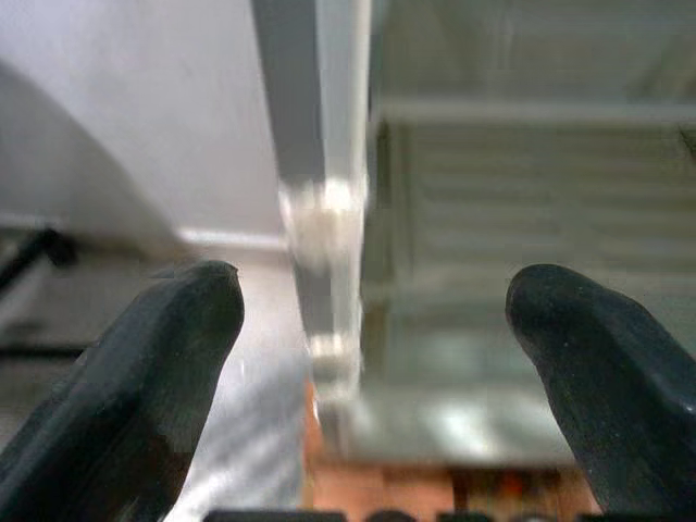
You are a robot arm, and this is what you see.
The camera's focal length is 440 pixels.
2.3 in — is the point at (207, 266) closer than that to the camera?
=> Nope
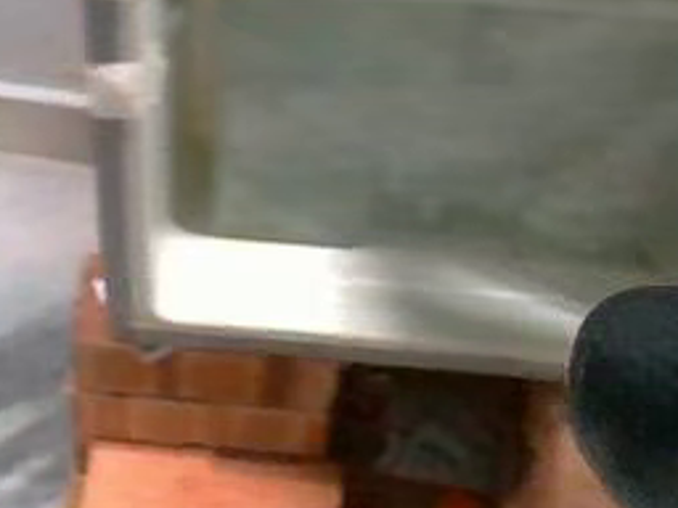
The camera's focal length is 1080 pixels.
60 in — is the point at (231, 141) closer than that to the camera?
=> Yep
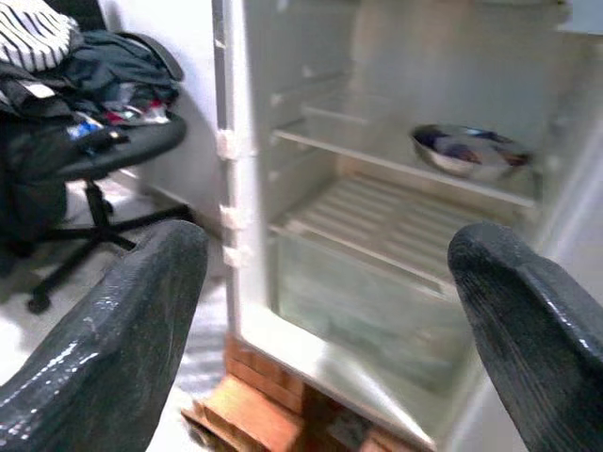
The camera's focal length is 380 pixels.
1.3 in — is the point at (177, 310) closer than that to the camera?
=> Nope
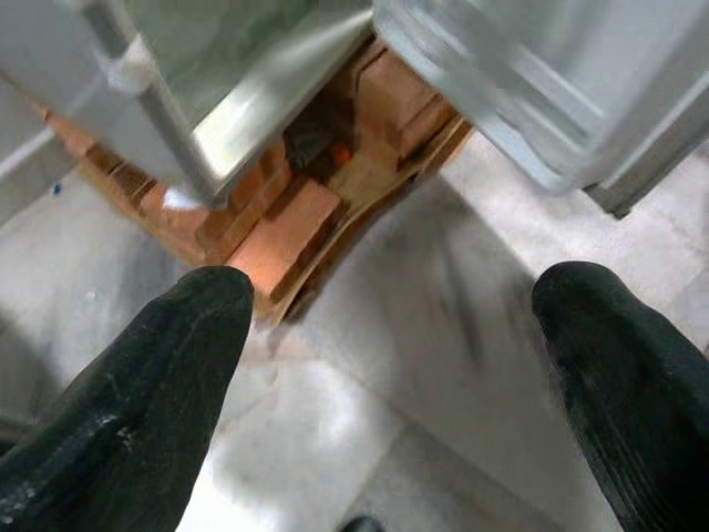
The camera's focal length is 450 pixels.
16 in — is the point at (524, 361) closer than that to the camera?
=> Nope
